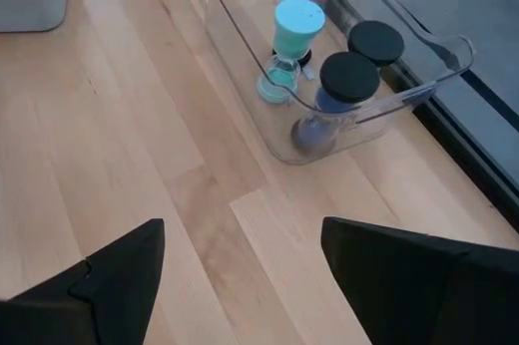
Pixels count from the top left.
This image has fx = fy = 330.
If the end effector travels 370 millimetres straight along where it's pointed, does it stop short of the teal-topped hourglass-like cylinder near (x=299, y=15)?
Answer: no
